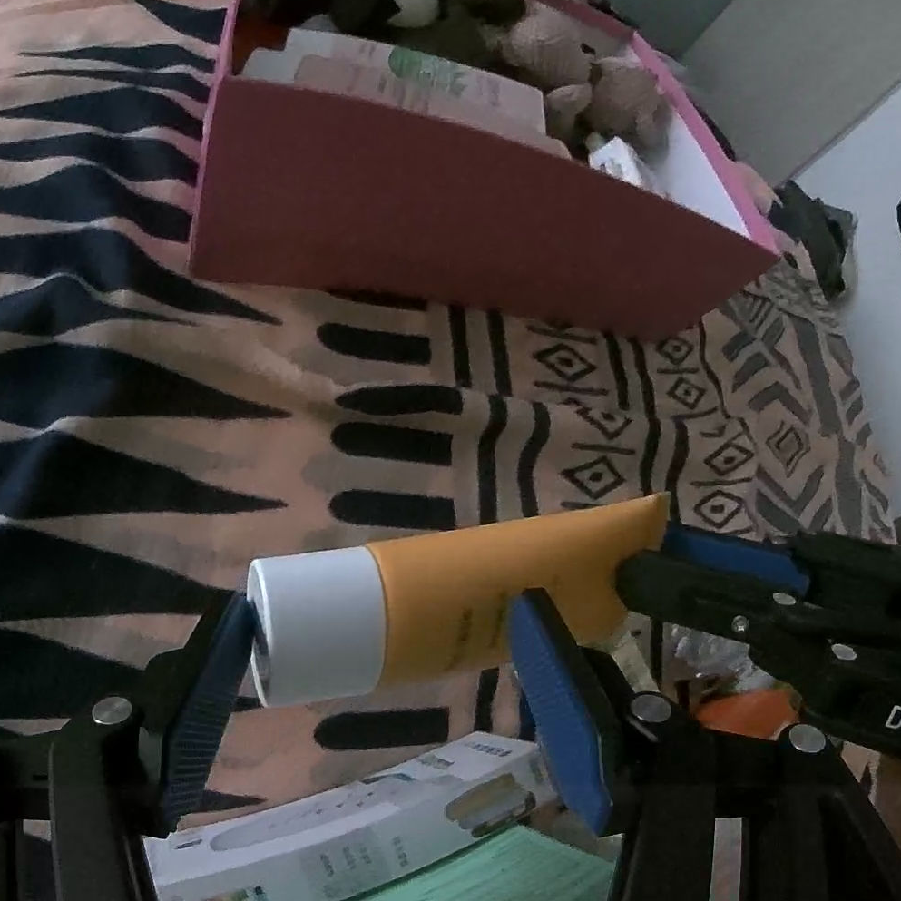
the white carton at (272, 866) or the pink box at (323, 190) farther away = The pink box
the white cap at (318, 603) - width = 26 millimetres
camera depth of the white cap at (318, 603) = 107 millimetres
